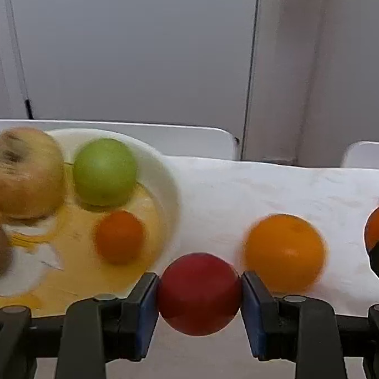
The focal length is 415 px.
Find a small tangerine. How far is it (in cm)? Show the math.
Position in the image: (119, 236)
Endpoints: (119, 210), (119, 265)
Apparent span = 265 - 210 = 55 px
True span: about 3.8 cm
Depth = focal length * true span / apparent span = 415 * 3.8 / 55 = 28.7 cm
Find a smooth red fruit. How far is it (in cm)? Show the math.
Position in the image: (200, 293)
Endpoints: (199, 253), (199, 335)
Apparent span = 335 - 253 = 82 px
True span: about 2.9 cm
Depth = focal length * true span / apparent span = 415 * 2.9 / 82 = 14.7 cm
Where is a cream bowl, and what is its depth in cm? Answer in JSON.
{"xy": [170, 192], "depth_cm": 31.6}
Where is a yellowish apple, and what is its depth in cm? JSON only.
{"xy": [21, 173], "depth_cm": 27.3}
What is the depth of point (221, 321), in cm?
13.6
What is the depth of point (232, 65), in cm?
121.6
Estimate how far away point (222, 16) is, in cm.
111.1
